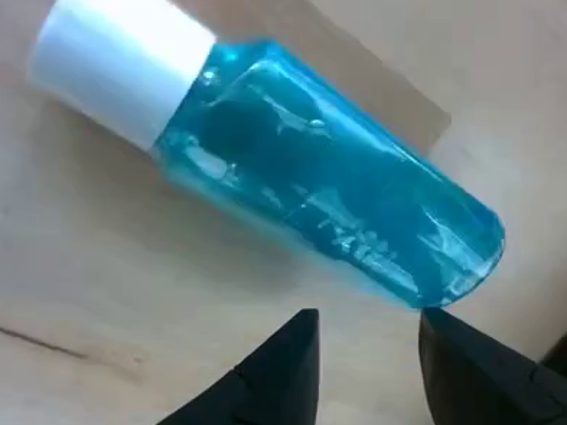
- Going from the bottom of the image toward the top, which do you get to later: the small blue bottle seen at (254, 136) or the white cap seen at (123, 48)?
A: the small blue bottle B: the white cap
- B: the white cap
- If the picture were gradually cropped from its left side, which of the white cap seen at (123, 48) or the small blue bottle seen at (254, 136) would survive longer?
A: the small blue bottle B: the white cap
- A: the small blue bottle
- From the camera's view, the small blue bottle seen at (254, 136) is on which side of the white cap seen at (123, 48): right or left?
A: left B: right
- B: right
